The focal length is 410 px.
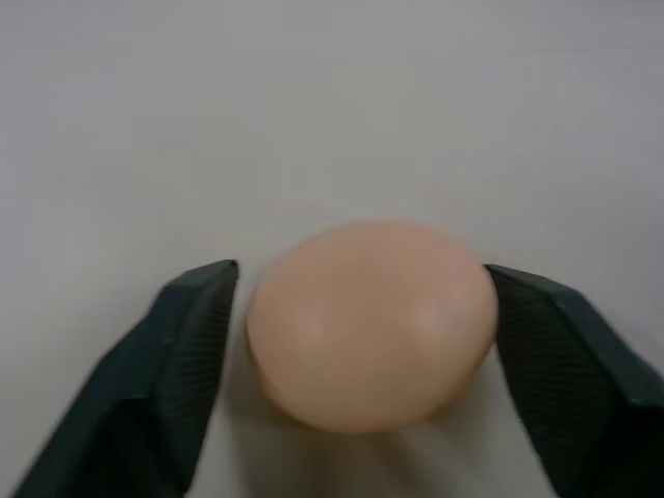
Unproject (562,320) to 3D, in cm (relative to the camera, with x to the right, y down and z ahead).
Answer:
(3.9, 1.2, 6.9)

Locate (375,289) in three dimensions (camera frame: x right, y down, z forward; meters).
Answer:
(0.008, 0.008, 0.079)

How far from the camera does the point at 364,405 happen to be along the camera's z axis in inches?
2.85

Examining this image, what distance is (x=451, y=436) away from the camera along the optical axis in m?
0.089

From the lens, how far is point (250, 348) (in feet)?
0.286

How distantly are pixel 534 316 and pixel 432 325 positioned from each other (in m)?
0.020

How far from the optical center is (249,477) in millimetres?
84

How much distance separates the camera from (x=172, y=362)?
0.061m

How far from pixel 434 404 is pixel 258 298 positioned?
1.67 inches

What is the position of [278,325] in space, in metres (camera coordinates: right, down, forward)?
(-0.010, 0.015, 0.080)

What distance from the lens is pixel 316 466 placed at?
0.282ft

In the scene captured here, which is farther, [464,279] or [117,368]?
[464,279]

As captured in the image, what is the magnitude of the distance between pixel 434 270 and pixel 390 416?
0.096 ft

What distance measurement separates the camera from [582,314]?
69 mm

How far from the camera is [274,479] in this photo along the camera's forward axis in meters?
0.084

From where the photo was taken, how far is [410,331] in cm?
7.3

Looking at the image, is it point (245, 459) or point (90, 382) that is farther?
point (245, 459)

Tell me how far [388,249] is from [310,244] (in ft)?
0.066

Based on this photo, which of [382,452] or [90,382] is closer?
[90,382]

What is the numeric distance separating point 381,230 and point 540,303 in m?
0.036
